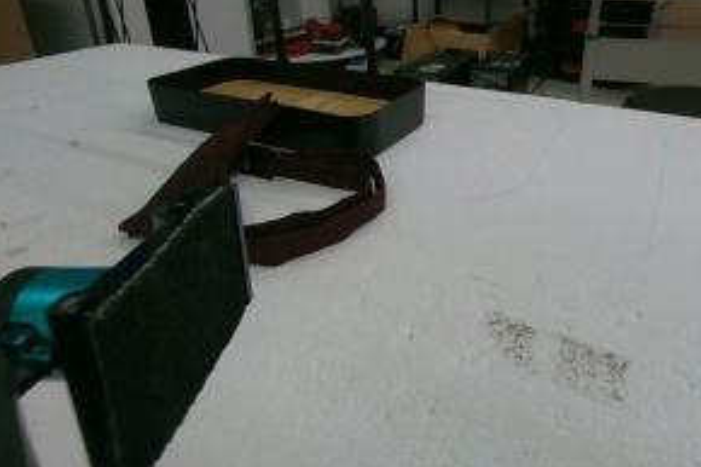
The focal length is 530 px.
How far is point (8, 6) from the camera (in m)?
1.706
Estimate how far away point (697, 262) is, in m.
0.229
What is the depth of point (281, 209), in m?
0.275
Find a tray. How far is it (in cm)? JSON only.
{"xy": [329, 119], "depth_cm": 32.2}
